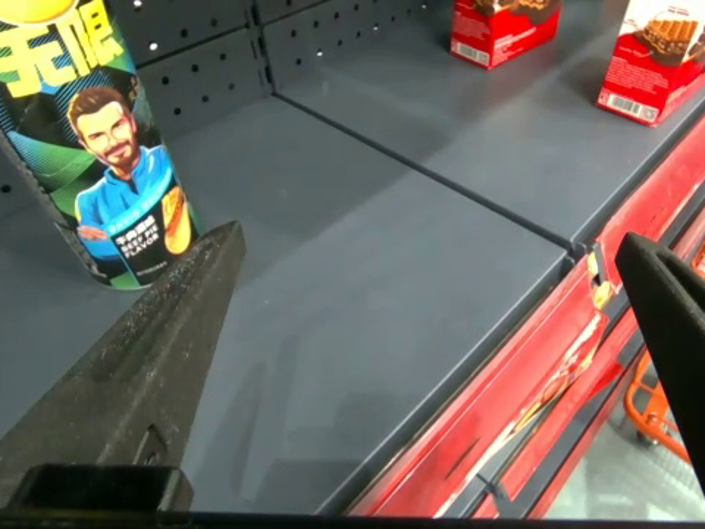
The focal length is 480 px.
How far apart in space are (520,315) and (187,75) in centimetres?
32.6

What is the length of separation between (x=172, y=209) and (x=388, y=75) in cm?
24.9

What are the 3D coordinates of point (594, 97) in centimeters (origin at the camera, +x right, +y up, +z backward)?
(20.5, 14.2, -39.3)

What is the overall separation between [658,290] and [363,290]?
7.32 inches

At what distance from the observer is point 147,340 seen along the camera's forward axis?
0.087 metres

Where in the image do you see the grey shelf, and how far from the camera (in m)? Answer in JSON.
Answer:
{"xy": [407, 252], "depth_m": 0.292}

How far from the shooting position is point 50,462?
6.7 cm

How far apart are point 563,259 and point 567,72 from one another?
23.4 centimetres

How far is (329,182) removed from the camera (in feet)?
1.134

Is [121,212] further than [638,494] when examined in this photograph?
No

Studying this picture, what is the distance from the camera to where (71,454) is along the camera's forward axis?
6.8 centimetres

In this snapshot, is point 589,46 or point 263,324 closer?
point 263,324

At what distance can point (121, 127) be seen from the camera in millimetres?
240

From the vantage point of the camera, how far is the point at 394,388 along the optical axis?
23.4 cm

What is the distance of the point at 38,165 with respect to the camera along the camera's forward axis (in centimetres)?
23.5

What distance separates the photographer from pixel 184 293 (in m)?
0.099

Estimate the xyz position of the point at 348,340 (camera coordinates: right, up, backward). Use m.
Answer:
(-0.001, -0.040, -0.255)

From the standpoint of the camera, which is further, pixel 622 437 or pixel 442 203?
pixel 622 437
